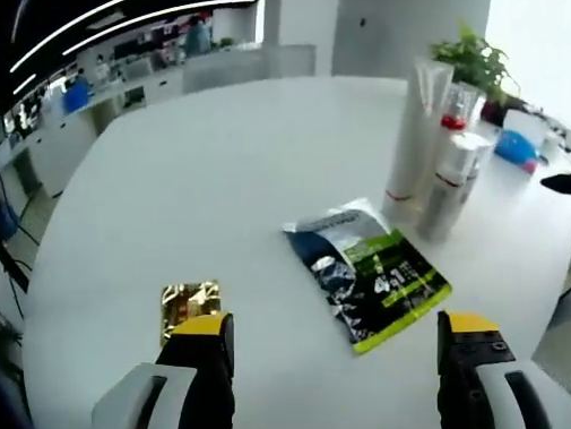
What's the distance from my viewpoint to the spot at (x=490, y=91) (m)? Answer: about 0.563m
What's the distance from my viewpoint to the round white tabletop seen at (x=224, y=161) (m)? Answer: about 0.388m
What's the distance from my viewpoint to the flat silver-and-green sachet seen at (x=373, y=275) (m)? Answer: about 0.209m
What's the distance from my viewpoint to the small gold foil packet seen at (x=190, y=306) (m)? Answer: about 0.198m
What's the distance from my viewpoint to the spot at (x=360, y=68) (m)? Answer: about 2.639m
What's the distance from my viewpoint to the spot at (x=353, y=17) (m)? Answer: about 2.268m
